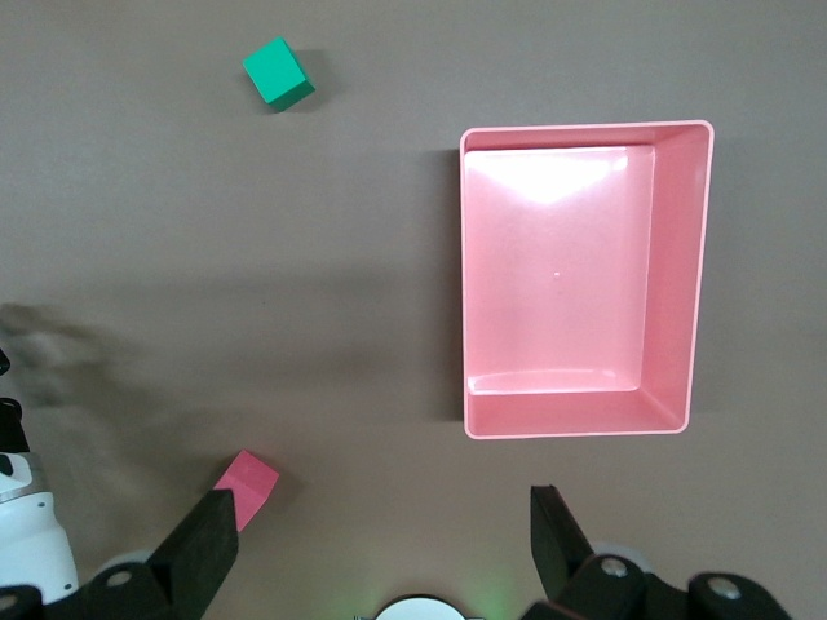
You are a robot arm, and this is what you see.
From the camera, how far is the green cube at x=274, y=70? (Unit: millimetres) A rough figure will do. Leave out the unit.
505
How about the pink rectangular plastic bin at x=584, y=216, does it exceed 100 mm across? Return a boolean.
True
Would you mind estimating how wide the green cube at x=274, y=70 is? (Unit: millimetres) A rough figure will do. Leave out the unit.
49
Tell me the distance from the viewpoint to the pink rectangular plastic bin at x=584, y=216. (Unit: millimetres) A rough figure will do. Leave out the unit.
582
